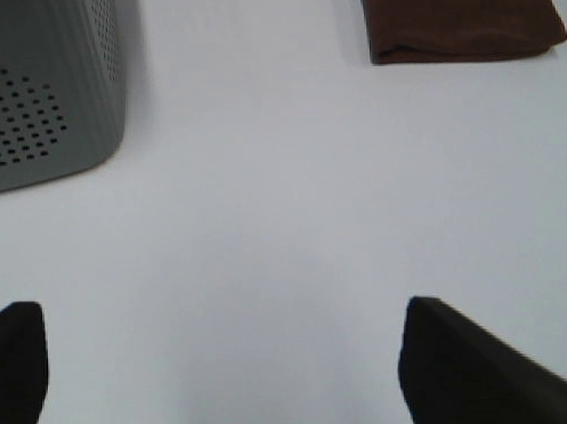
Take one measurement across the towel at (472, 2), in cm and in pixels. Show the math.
Real size ≈ 17.5 cm
Edges: (363, 5), (550, 1)
Size in the image = √((550 − 363)² + (5 − 1)²) = 187 px
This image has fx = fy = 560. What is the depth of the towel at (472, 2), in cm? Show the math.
Depth = focal length × real size / size in the image = 560 × 17.5 / 187 = 52.4 cm
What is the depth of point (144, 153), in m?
0.47
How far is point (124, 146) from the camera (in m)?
0.47
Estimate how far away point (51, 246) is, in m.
0.42
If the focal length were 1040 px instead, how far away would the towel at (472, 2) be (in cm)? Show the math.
Depth = focal length × real size / size in the image = 1040 × 17.5 / 187 = 97.3 cm
